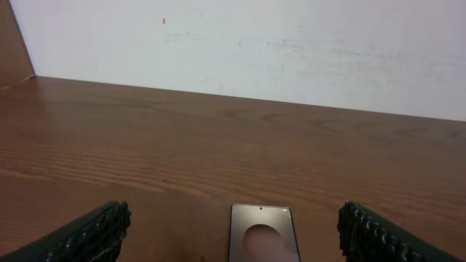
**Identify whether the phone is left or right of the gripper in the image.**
right

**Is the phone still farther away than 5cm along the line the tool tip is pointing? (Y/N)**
Y

